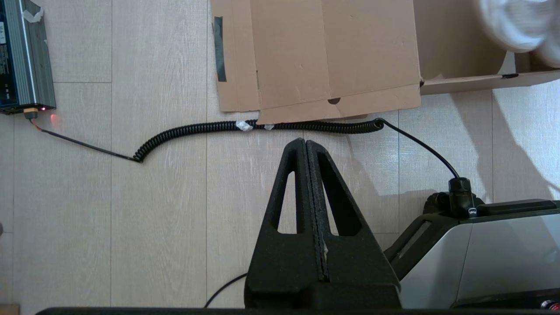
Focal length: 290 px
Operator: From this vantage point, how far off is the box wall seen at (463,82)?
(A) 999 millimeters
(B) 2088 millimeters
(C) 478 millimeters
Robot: (C) 478 millimeters
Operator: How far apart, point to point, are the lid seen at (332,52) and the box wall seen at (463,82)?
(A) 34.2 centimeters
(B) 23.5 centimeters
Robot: (B) 23.5 centimeters
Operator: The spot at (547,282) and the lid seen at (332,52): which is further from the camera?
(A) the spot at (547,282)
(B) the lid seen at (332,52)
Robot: (B) the lid seen at (332,52)
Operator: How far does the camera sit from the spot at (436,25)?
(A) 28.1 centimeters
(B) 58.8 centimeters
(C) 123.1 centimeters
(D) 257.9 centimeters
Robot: (B) 58.8 centimeters
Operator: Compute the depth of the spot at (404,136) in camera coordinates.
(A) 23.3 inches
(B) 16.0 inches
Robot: (A) 23.3 inches
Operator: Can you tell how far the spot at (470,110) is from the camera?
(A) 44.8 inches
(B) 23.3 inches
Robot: (B) 23.3 inches
